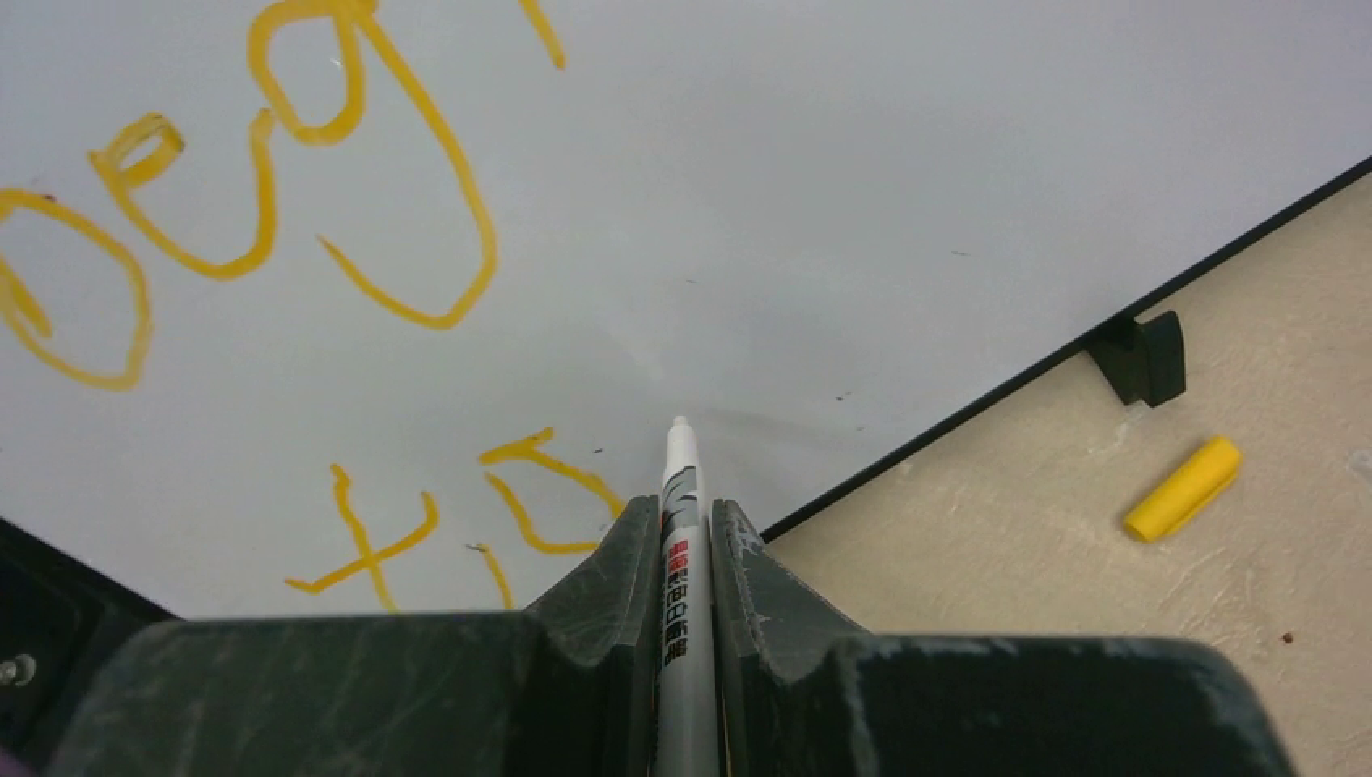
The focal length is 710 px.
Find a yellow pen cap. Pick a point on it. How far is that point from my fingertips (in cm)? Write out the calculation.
Where the fingertips would meet: at (690, 523), depth ≈ 14.8 cm
Yellow pen cap: at (1207, 473), depth ≈ 22.8 cm
Forward = object depth − fingertip depth = 22.8 − 14.8 = 8.0 cm
Right of the fingertips ≈ 16.9 cm
Down from the fingertips ≈ -0.2 cm
Distance = √(forward² + right² + down²) = √(8.0² + 16.9² + (-0.2)²) = 18.7 cm
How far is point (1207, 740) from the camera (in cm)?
3.1
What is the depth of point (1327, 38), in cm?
19.8
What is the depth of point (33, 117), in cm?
13.4
